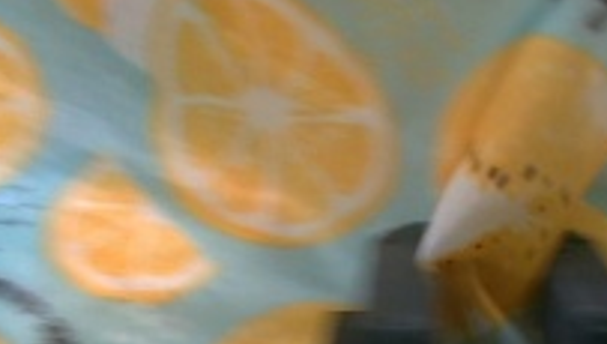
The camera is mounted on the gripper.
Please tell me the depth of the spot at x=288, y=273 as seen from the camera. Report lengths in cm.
11.4 cm
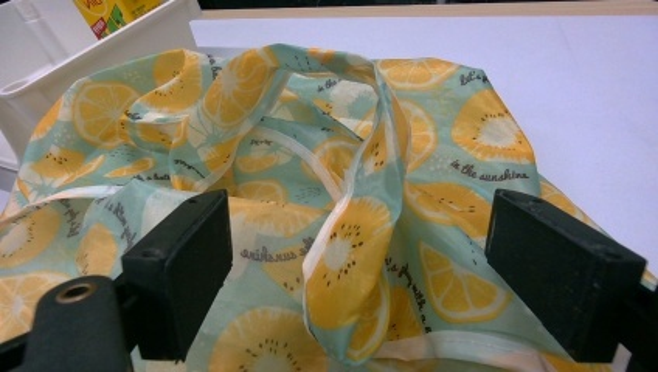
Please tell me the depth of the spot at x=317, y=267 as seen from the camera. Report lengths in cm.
11.7 cm
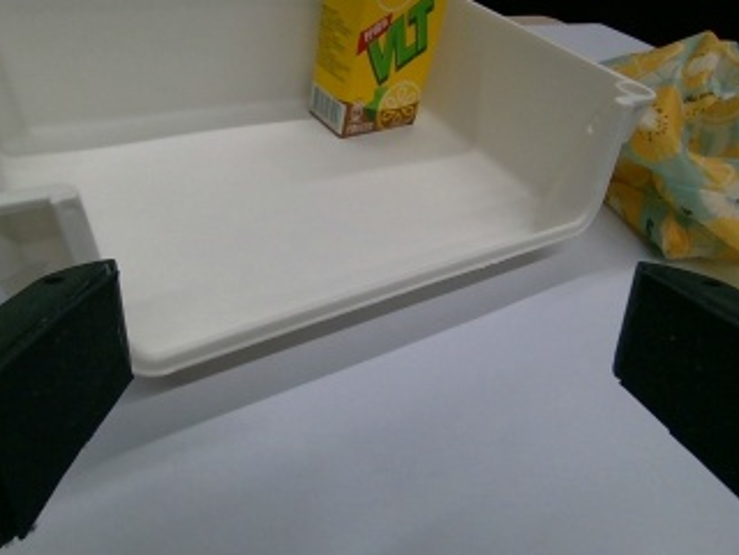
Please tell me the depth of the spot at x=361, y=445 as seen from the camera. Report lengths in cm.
17.6 cm
